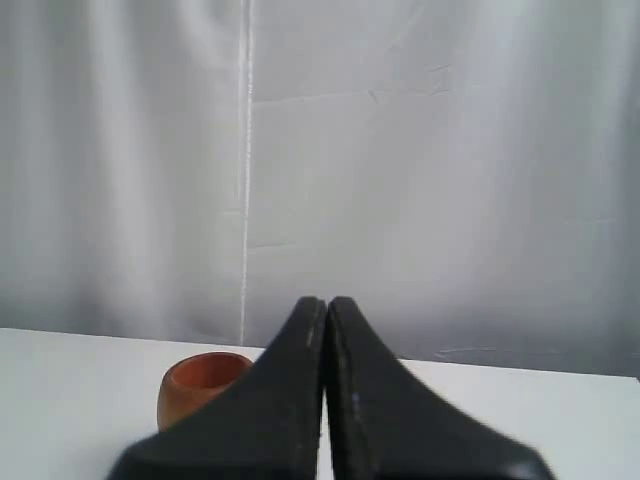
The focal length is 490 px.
(1) Camera distance of the point at (x=269, y=268) (centimeters)?
Solution: 87.6 cm
(2) How much further from the lens than the point at (x=298, y=317) is the point at (x=162, y=94) (centimeters)?
Solution: 73.2 cm
(3) What distance separates the point at (x=515, y=120) from the camera (centimeters)?
Solution: 74.9 cm
(4) Now find how far the backdrop curtain @ (x=450, y=151) is from the point at (x=298, y=317). (in centimeters)
Solution: 71.9 cm
(5) Compute the norm of the vector from the point at (x=425, y=16) to the point at (x=328, y=153). (in centimeters)
Solution: 25.4 cm
(6) i need the depth for the point at (x=289, y=131)
(in centimeters)
Solution: 82.3 cm
